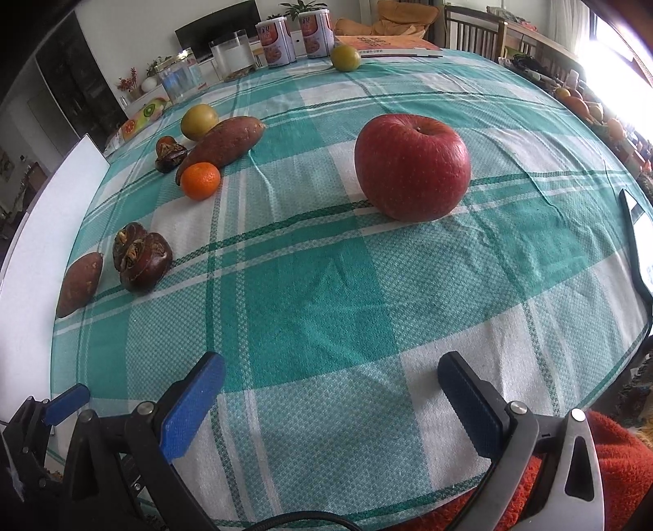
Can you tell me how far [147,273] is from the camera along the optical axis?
5.48 inches

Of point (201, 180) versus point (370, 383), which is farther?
point (201, 180)

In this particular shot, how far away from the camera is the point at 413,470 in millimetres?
87

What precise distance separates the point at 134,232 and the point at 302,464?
20.9 cm

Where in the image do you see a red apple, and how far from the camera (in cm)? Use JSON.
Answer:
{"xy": [412, 167], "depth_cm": 10.6}

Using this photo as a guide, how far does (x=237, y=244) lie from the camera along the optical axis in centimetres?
15.8

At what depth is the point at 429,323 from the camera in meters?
0.118

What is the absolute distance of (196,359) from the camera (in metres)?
0.124

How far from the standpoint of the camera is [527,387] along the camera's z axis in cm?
9.2

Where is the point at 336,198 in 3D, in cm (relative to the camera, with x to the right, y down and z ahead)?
(0.4, -5.5, 16.3)

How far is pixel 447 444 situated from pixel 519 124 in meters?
0.340

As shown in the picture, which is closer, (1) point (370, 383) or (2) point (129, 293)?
(1) point (370, 383)

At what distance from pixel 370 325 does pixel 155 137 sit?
478 mm

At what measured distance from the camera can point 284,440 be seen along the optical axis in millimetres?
100

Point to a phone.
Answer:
(641,244)

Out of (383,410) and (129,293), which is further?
(129,293)

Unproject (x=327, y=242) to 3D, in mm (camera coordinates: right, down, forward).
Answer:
(-2, -23, 148)

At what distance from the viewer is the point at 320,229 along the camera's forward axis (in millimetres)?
152

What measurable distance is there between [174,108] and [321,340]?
23.31 inches
